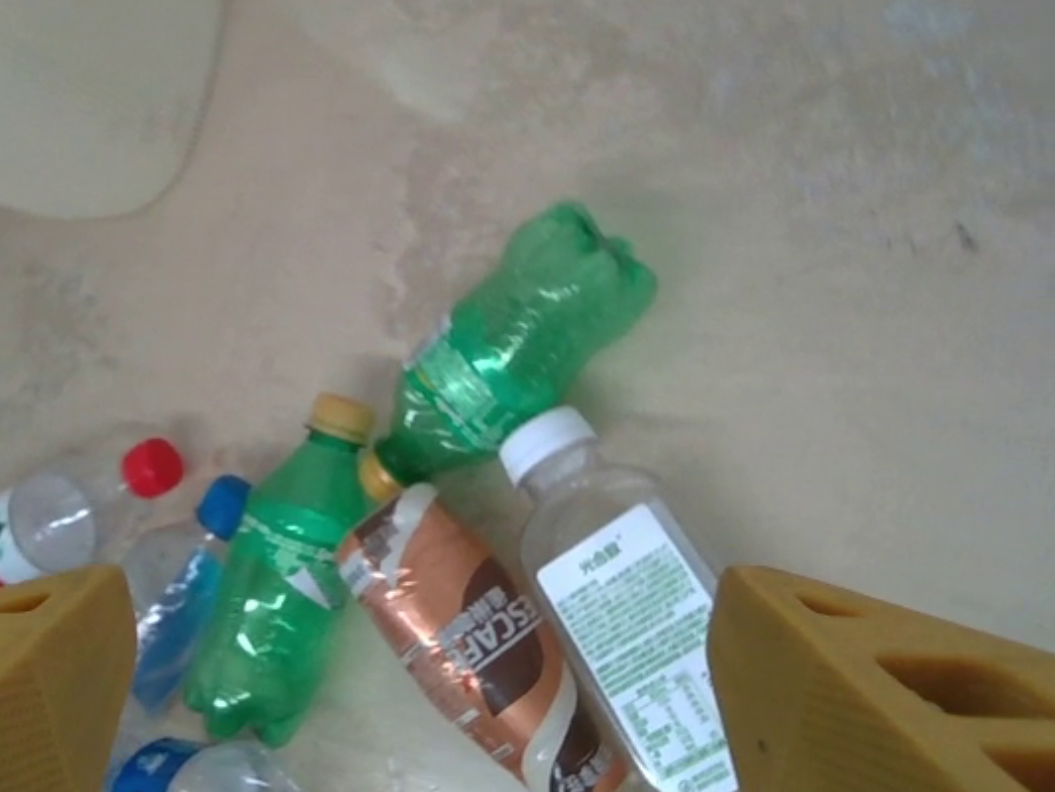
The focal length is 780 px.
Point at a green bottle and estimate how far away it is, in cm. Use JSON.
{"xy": [254, 673], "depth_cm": 35.0}
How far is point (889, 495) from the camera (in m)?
0.289
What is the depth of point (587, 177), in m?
0.379
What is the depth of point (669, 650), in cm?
27.6
